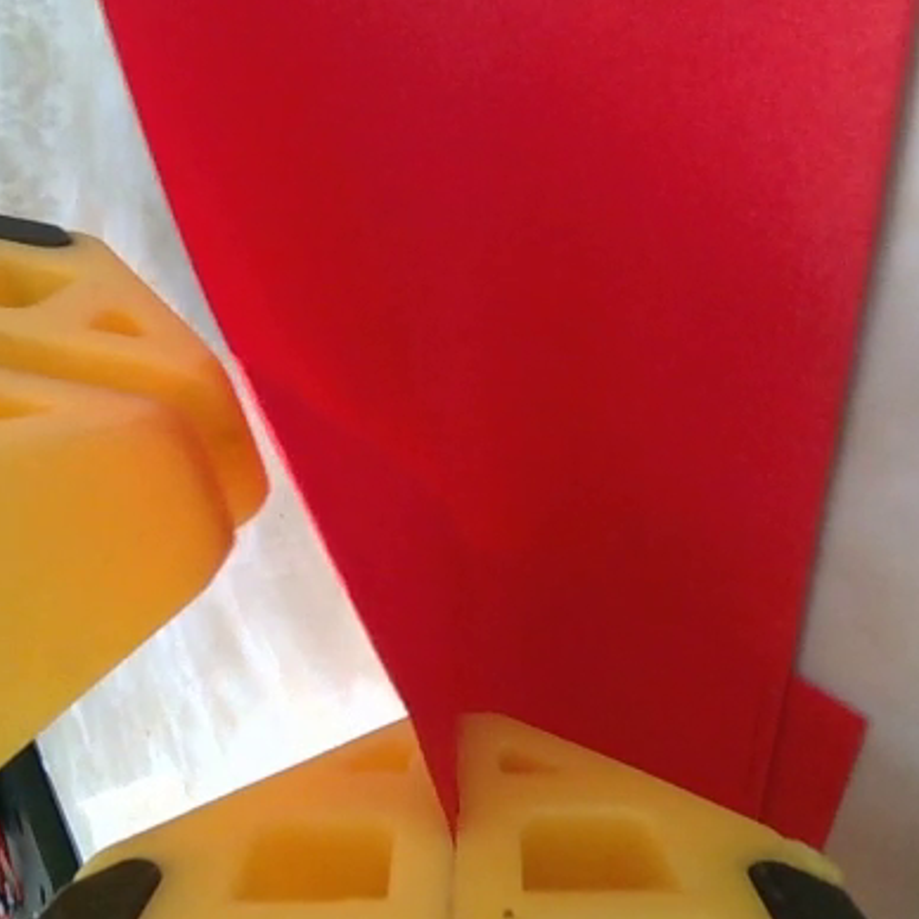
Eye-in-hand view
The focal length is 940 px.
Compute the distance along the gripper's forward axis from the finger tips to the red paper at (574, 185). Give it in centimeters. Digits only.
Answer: 2.2
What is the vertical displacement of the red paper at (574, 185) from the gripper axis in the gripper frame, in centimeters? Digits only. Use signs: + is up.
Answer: +5.2
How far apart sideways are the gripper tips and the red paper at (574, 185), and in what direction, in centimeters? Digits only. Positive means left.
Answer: -1.1
